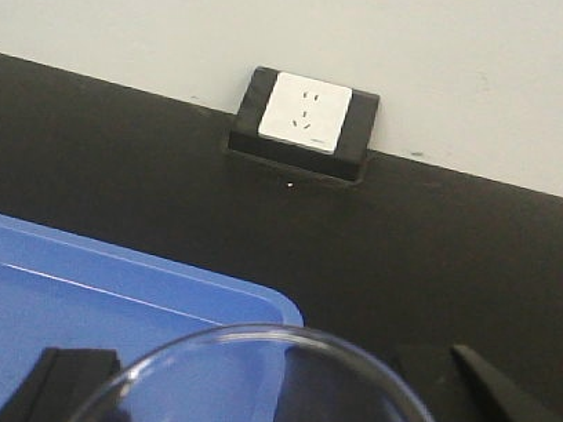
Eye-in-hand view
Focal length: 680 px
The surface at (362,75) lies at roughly 0.777 m from the camera.
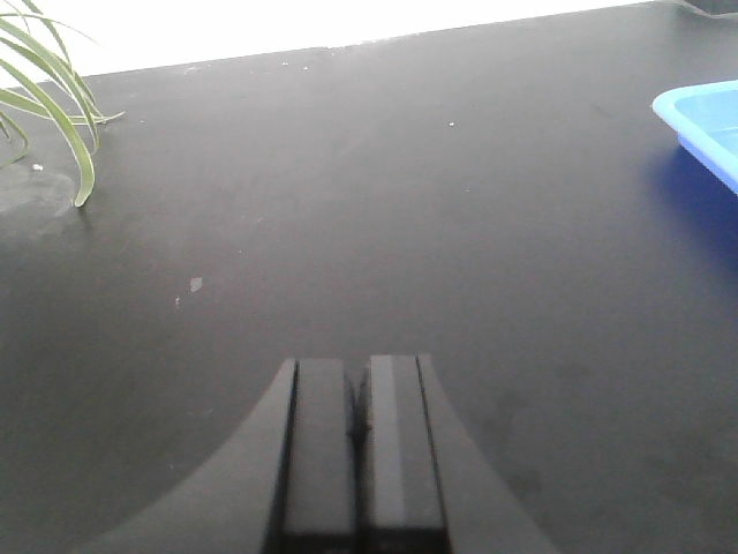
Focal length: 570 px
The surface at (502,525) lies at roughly 0.069 m from the camera.
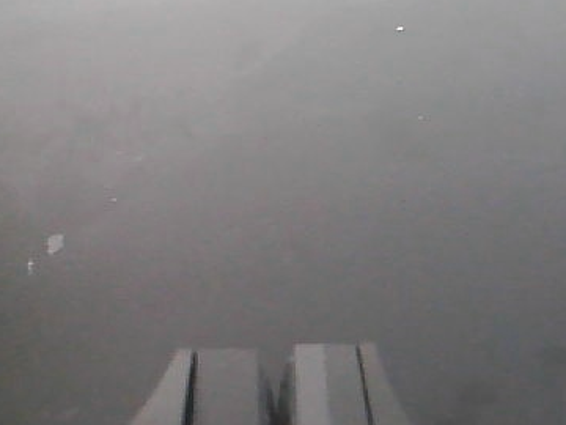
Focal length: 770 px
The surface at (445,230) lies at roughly 0.351 m from the camera.
